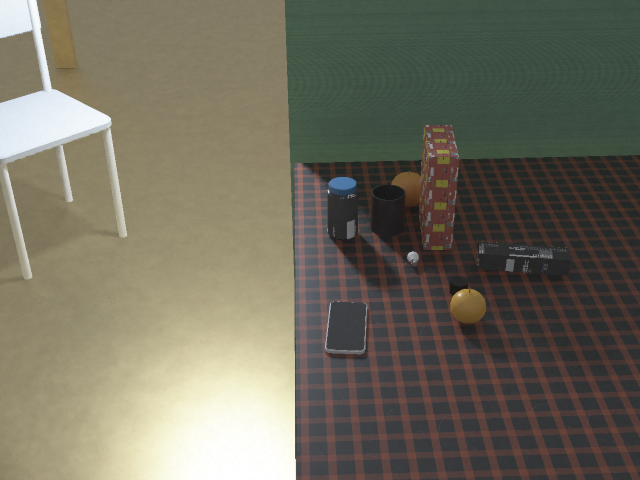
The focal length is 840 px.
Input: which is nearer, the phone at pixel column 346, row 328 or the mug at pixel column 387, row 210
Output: phone
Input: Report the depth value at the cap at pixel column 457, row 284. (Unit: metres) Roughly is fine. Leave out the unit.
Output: 1.6
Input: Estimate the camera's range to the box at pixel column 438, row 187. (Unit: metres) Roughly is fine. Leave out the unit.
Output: 1.7
